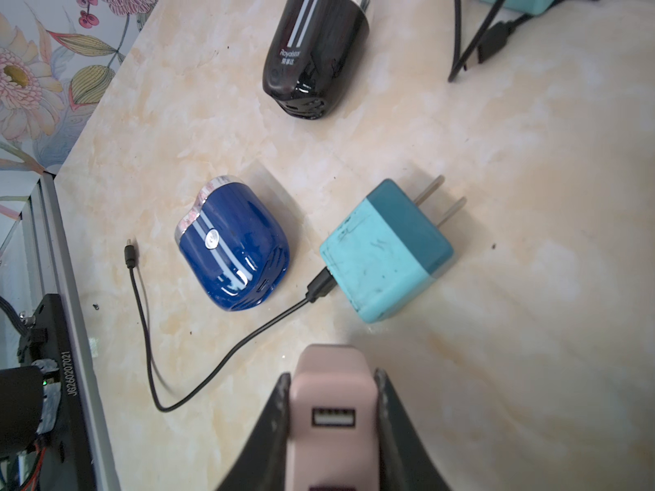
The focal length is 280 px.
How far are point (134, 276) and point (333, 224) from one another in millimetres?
191

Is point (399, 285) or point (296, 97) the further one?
point (296, 97)

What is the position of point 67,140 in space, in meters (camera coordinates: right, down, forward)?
(-0.377, -0.142, 0.395)

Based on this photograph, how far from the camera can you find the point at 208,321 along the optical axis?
0.185 meters

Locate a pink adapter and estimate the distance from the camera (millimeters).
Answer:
[330,408], 76 millimeters

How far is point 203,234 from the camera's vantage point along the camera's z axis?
0.499ft

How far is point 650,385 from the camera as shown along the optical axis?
0.087 meters

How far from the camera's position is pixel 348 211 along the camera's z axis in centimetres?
14.9

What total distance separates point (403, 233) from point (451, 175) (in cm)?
4.4

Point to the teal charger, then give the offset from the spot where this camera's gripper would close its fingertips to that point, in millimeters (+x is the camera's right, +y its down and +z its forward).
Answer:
(388,250), offset (23, -46, 11)

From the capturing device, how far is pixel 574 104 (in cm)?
10.9

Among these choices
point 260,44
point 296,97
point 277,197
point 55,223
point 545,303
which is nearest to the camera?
point 545,303

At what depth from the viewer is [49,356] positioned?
9.95 inches

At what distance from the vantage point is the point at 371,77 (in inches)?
6.23

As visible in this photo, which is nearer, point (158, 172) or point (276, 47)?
point (276, 47)

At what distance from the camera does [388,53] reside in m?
0.155

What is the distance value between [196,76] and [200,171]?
9.7 cm

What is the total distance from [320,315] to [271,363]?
40mm

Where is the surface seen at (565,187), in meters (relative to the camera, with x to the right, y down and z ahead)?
(0.093, -0.021, 0.106)
